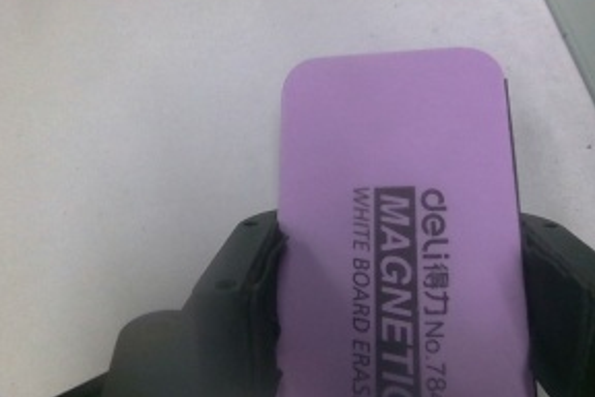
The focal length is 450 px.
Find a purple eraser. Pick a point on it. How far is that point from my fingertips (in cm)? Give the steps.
Where the fingertips would meet: at (390, 242), depth ≈ 11.2 cm
Purple eraser: at (408, 387), depth ≈ 7.3 cm
Forward = object depth - fingertip depth = 7.3 - 11.2 = -3.9 cm
Right of the fingertips ≈ 0.0 cm
Down from the fingertips ≈ 2.1 cm
Distance = √(forward² + right² + down²) = √((-3.9)² + 0.0² + 2.1²) = 4.4 cm
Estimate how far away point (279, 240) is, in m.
0.082
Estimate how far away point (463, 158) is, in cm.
8.1
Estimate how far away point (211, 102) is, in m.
0.136
